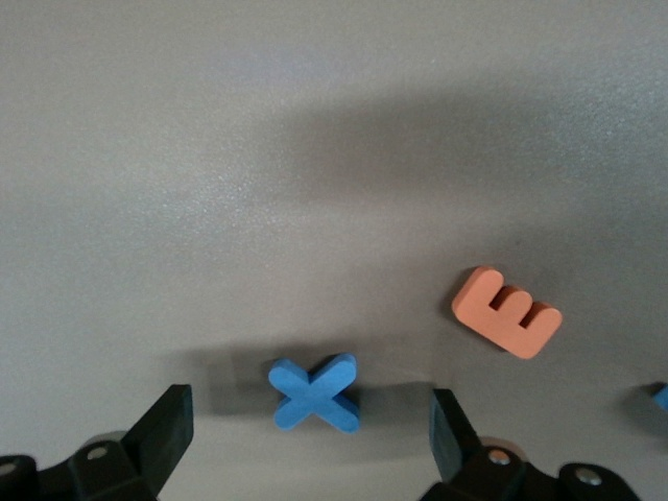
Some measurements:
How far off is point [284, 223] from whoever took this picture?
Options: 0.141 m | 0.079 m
0.141 m
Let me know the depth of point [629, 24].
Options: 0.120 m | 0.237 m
0.120 m
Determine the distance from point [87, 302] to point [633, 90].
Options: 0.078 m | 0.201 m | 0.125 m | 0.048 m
0.201 m
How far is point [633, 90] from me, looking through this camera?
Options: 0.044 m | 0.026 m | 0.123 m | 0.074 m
0.123 m
